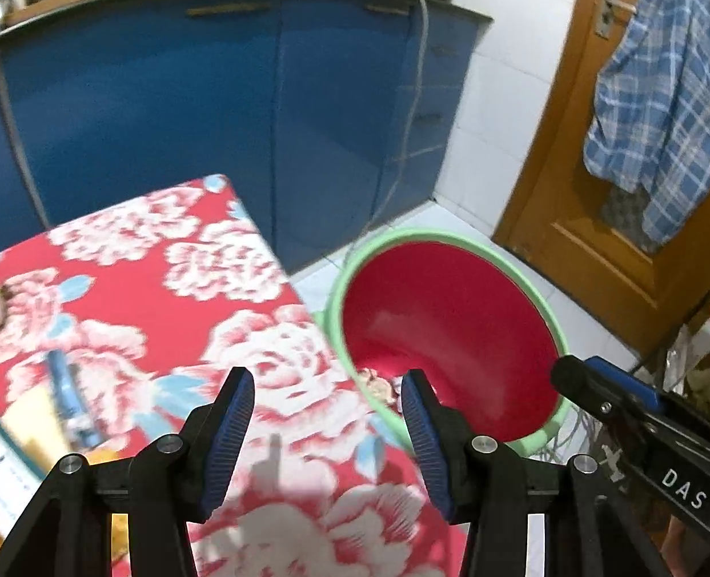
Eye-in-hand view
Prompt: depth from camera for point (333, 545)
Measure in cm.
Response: Estimated at 15.9 cm.

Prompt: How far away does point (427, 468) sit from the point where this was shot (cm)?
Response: 8.7 cm, roughly.

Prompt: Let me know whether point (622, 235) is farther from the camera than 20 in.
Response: Yep

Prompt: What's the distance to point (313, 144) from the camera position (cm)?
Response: Depth: 74.3 cm.

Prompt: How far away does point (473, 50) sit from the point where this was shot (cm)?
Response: The camera is 94.1 cm from point (473, 50).

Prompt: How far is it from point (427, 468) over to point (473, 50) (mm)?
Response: That's roughly 1261 mm.

